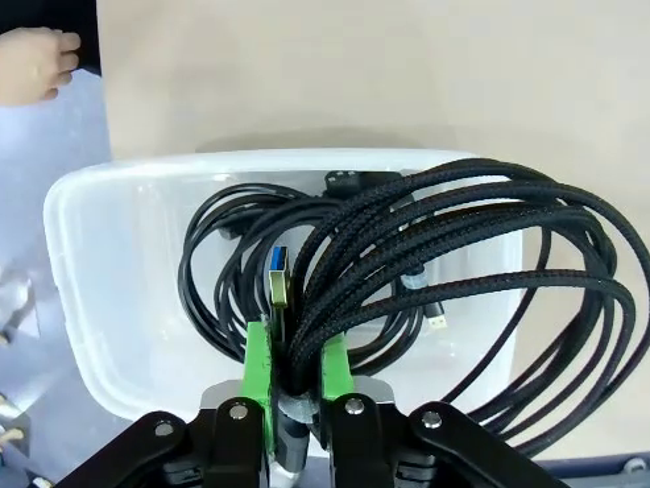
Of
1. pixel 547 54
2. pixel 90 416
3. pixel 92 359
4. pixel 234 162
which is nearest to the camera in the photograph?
pixel 234 162

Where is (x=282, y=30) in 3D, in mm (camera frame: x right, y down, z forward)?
(-32, -168, 351)

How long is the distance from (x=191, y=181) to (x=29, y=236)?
1604 mm

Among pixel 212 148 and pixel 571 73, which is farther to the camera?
pixel 212 148

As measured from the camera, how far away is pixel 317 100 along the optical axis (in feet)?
1.20

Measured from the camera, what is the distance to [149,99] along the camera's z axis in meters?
0.39

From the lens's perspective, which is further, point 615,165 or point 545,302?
point 545,302

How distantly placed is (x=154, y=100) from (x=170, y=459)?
0.36 meters

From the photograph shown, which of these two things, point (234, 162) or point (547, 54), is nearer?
point (234, 162)

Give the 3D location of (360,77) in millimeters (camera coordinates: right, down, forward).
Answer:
(28, -128, 351)

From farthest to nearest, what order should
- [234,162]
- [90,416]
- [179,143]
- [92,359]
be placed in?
1. [90,416]
2. [179,143]
3. [92,359]
4. [234,162]

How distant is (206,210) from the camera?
353 millimetres

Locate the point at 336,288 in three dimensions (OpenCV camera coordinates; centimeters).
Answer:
(0.3, 1.2, 13.3)

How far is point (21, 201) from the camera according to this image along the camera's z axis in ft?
5.18

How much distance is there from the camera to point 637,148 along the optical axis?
32.0 centimetres

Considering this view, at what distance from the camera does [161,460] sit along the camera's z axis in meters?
0.09

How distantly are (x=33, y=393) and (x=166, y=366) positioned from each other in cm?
206.5

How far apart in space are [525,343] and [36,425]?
2486 millimetres

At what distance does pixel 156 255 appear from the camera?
423 millimetres

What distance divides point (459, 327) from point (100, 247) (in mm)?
310

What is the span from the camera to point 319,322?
0.14m

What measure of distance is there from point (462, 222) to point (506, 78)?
251mm

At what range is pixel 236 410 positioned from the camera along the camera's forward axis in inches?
4.21
